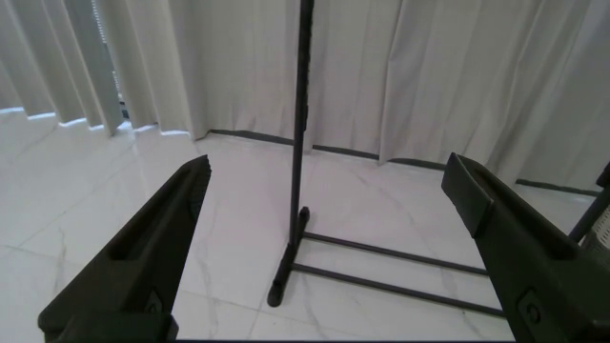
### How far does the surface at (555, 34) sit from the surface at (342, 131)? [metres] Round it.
0.89 m

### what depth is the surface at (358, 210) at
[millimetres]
1236 mm

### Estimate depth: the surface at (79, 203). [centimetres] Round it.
116 cm

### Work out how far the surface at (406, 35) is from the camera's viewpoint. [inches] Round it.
50 in

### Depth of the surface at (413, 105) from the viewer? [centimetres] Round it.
141 cm

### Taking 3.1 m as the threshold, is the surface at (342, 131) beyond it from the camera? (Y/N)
N

